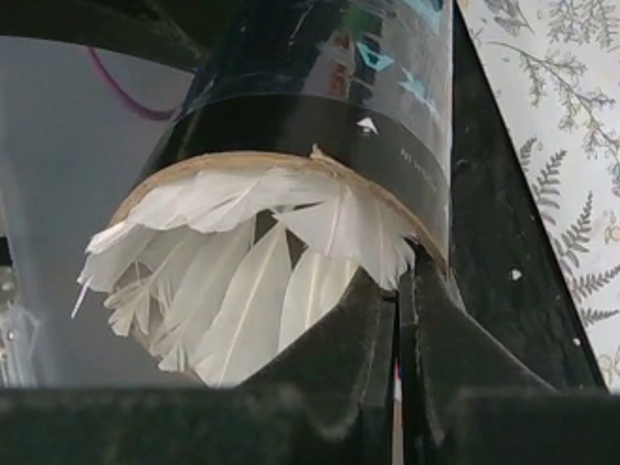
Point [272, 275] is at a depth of 15.2 cm.
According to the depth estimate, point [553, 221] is 42.2 cm from the camera.
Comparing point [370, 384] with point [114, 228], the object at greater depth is point [114, 228].
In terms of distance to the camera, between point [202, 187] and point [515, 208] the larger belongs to point [515, 208].
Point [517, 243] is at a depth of 43.9 cm.
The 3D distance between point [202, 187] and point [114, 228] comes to 1.9 cm.
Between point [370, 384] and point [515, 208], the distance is 37.9 cm.
